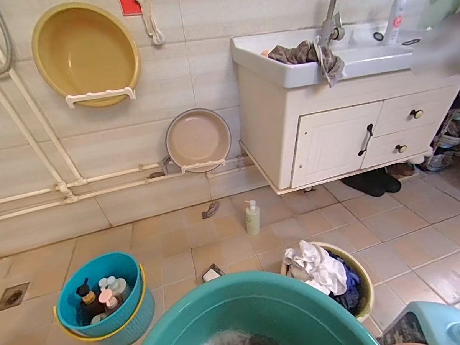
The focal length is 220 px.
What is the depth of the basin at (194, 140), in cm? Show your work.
Opposite edges: (165, 140), (231, 140)
Physical span ≈ 30.5 cm
Span in pixels = 231 - 165 = 66 px
Distance from the camera = focal length × physical span / span in pixels = 220 × 30.5 / 66 = 101.7 cm
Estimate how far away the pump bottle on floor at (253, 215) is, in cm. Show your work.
Opposite edges: (252, 199), (252, 235)
Physical span ≈ 18.3 cm
Span in pixels = 235 - 199 = 36 px
Distance from the camera = focal length × physical span / span in pixels = 220 × 18.3 / 36 = 111.8 cm
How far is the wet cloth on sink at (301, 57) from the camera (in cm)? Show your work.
Opposite edges: (275, 46), (341, 77)
Physical span ≈ 21.2 cm
Span in pixels = √((341 - 275)² + (77 - 46)²) = 73 px
Distance from the camera = focal length × physical span / span in pixels = 220 × 21.2 / 73 = 63.9 cm
